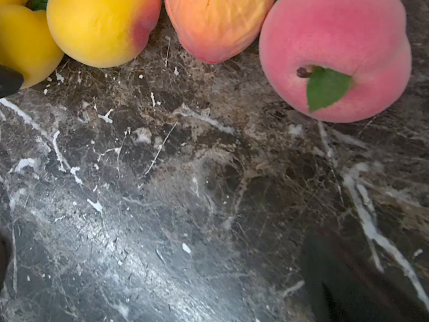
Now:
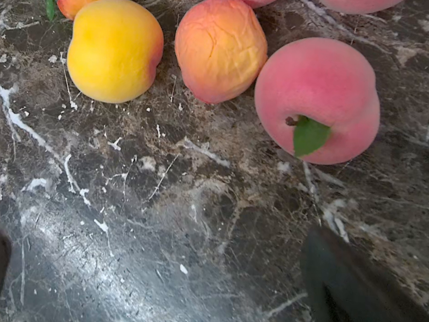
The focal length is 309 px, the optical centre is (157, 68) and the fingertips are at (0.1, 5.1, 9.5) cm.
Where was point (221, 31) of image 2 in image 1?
out of view
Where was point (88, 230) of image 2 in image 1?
[81, 211]
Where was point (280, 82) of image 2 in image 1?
[289, 27]
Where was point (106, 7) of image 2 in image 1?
out of view
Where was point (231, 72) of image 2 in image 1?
[235, 19]
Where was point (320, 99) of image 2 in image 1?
[339, 42]
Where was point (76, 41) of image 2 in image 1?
out of view
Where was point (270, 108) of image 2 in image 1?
[278, 59]
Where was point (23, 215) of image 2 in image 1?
[11, 198]
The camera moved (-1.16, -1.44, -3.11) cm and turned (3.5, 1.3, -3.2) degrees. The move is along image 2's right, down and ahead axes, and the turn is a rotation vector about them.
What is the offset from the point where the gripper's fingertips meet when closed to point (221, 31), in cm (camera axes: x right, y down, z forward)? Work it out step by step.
In image 1: out of view, so can't triangulate
Estimated depth ≈ 21.0 cm
Right of the camera = (x − centre x) × depth / focal length = (221 − 157) × 21.0 / 309 = 4.3 cm
Down from the camera = (y − centre y) × depth / focal length = (31 − 68) × 21.0 / 309 = -2.5 cm
From the fingertips = (right, down, depth) − fingertips = (4.3, -2.5, 21.0) − (0.1, 5.1, 9.5) = (4.2, -7.6, 11.5) cm
Would closing now pinch that exact spot? no
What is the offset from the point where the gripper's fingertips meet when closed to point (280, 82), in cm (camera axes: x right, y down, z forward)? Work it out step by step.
In image 1: (289, 27)
Lens distortion: small, but non-square pixels can throw off triangulation
Estimated depth ≈ 19.6 cm
Right of the camera = (x − centre x) × depth / focal length = (280 − 157) × 19.6 / 309 = 7.8 cm
Down from the camera = (y − centre y) × depth / focal length = (82 − 68) × 19.6 / 309 = 0.9 cm
From the fingertips = (right, down, depth) − fingertips = (7.8, 0.9, 19.6) − (0.1, 5.1, 9.5) = (7.7, -4.2, 10.1) cm
Would closing now pinch that exact spot? no
